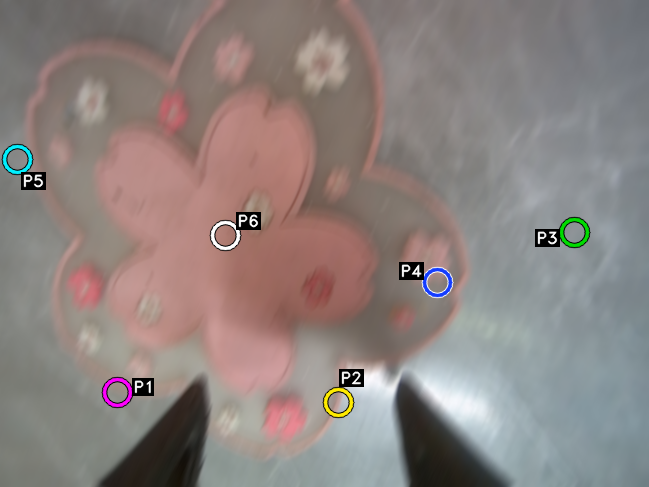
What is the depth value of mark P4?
9.4cm
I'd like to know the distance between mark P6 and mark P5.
8.2cm
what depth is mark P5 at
8.9cm
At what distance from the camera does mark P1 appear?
11.4cm
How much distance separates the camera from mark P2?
10.8cm
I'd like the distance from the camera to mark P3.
8.9cm
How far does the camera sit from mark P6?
9.2cm
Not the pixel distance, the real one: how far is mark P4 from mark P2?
5.7cm
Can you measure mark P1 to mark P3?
18.0cm
